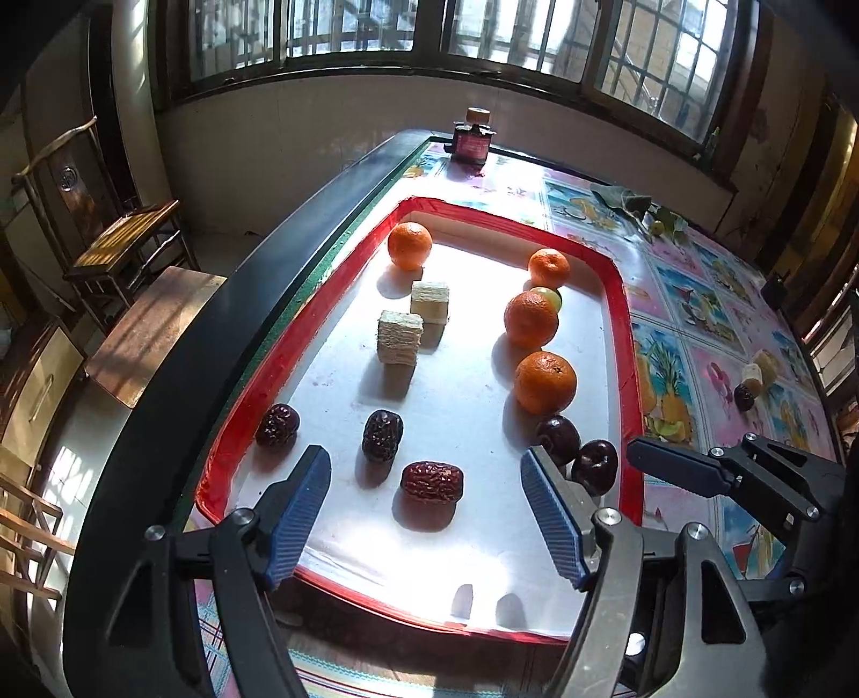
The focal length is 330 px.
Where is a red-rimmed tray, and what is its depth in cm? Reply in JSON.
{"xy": [475, 573], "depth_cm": 13.4}
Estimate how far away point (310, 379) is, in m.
0.188
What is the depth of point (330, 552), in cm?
13.3
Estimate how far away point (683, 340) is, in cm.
25.4
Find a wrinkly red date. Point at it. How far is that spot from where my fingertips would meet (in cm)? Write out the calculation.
Where the fingertips would meet: pixel (425, 449), depth: about 13.1 cm
Wrinkly red date: pixel (430, 481), depth: about 14.5 cm
Ahead = object depth - fingertip depth = 14.5 - 13.1 = 1.4 cm
Right of the fingertips: about 0.2 cm
Down from the fingertips: about 2.0 cm
Straight-line distance = sqrt(ahead^2 + right^2 + down^2) = sqrt(1.4^2 + 0.2^2 + 2.0^2) = 2.4 cm
